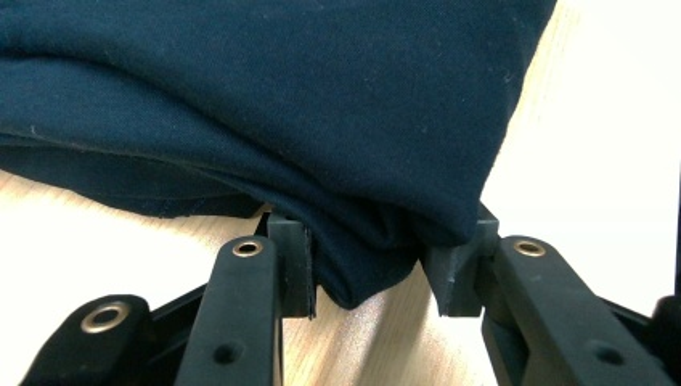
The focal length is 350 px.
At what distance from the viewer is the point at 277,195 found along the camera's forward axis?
79 mm

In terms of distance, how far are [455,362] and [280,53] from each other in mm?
113

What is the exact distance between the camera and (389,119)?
71mm

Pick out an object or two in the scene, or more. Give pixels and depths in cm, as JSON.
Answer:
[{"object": "cloth", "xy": [281, 105], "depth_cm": 6.9}]

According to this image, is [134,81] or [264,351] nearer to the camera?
[264,351]

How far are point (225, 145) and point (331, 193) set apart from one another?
2.5cm

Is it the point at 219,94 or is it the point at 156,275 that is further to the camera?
the point at 156,275

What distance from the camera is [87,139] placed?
7.8 cm

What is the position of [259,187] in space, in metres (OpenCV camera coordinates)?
(-0.019, -0.001, 0.081)

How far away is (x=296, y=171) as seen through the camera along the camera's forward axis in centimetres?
7.6

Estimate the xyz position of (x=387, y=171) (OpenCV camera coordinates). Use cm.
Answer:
(0.9, -0.4, 7.0)

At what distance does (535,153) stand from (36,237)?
204 mm

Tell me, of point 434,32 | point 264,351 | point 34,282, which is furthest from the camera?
point 34,282

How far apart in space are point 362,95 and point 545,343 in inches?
2.15

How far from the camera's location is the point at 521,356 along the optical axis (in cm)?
6.7

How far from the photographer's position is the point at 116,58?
0.08 metres

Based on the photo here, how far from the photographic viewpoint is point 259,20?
71 mm

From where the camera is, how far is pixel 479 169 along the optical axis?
0.248 ft
